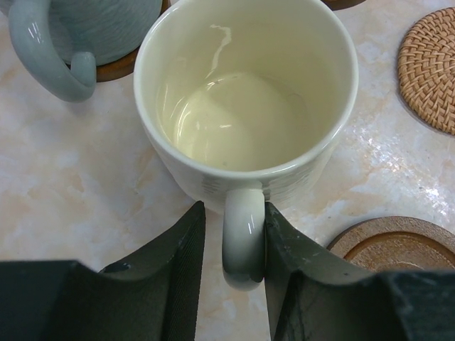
Compute the offset of the grey mug from the fingertips (where they meet when closed) in the camera frame, x forward, y right, z down, in mm. Answer: (35, -91, -102)
